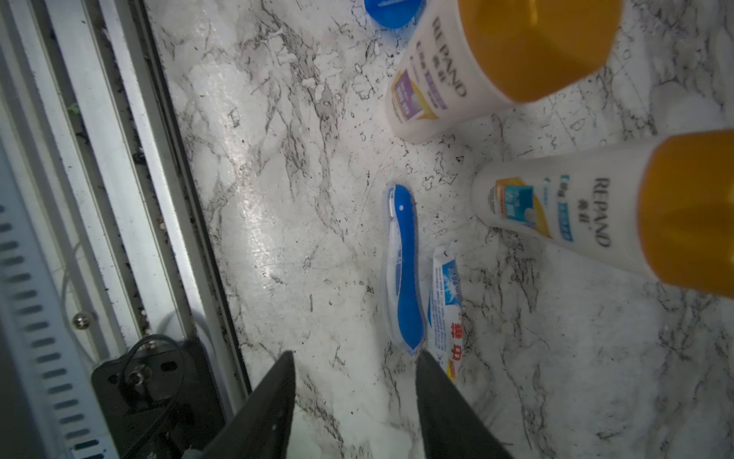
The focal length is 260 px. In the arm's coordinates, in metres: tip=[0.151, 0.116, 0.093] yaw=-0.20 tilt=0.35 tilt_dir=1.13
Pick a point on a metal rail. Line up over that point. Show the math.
Metal rail: at (130, 199)
Spot straight below the gripper: (348, 284)
Error right in the picture ≈ -0.140 m
Error up in the picture ≈ 0.054 m
Picture right, in the arm's axes = (cos(yaw), sin(yaw)) = (cos(-0.20), sin(-0.20)) = (0.980, -0.199)
Picture up, in the arm's axes = (-sin(yaw), cos(yaw)) = (0.199, 0.980)
Move = error right · picture right + error up · picture up = -0.140 · (0.980, -0.199) + 0.054 · (0.199, 0.980) = (-0.126, 0.081) m
New position = tip + move = (0.151, 0.116) + (-0.126, 0.081) = (0.025, 0.197) m
Distance to move = √((-0.126)² + 0.081²) = 0.150 m
Lined up before moving (within 0.02 m)? 0.150 ≥ 0.02, so no
